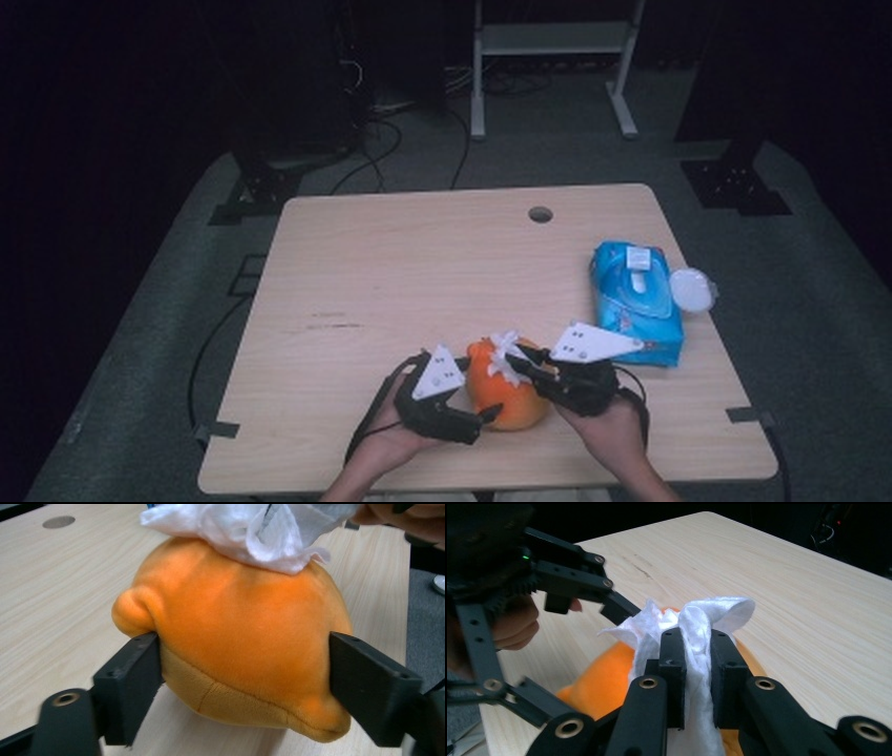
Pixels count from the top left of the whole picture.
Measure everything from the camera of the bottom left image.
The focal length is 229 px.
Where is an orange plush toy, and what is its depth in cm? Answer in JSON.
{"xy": [236, 634], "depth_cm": 7.9}
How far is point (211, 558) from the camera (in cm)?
8.7
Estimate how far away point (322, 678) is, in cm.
8.4
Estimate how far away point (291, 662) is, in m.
0.079
